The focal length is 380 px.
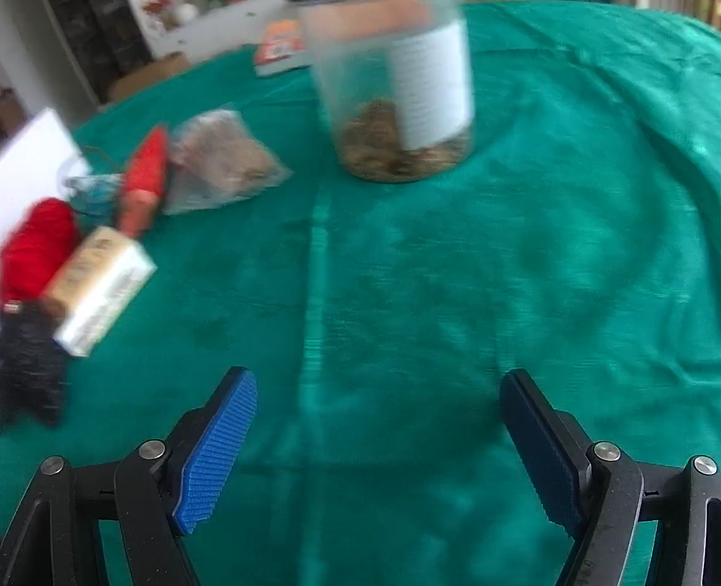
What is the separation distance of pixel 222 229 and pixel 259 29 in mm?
2772

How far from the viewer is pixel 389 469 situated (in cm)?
11.7

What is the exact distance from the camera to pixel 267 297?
17.4cm

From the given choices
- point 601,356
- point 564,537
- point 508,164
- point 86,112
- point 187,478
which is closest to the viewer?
point 187,478

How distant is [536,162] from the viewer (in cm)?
18.5

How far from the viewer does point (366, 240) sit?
7.08 inches

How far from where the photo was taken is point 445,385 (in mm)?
130

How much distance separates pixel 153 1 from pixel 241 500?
10.968 feet

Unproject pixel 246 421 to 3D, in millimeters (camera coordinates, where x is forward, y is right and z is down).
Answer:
(109, -35, 40)

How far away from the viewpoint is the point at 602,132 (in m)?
0.189

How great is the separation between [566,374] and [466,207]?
95mm

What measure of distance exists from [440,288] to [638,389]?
9.1 cm

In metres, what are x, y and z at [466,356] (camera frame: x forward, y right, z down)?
(0.134, 0.039, 0.024)

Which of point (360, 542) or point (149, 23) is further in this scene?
point (149, 23)

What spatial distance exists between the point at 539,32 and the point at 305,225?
35.3cm

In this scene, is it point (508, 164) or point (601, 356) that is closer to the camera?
point (601, 356)

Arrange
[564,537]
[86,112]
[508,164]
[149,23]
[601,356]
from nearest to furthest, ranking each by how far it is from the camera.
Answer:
[564,537] → [601,356] → [508,164] → [149,23] → [86,112]

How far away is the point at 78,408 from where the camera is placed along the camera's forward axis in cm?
16.0

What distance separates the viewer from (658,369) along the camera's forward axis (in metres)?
0.108

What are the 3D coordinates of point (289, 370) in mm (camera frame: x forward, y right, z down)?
(149, -29, 31)

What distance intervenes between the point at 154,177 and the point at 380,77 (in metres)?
0.185

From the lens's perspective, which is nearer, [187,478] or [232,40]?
[187,478]

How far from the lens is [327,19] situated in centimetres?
13.2
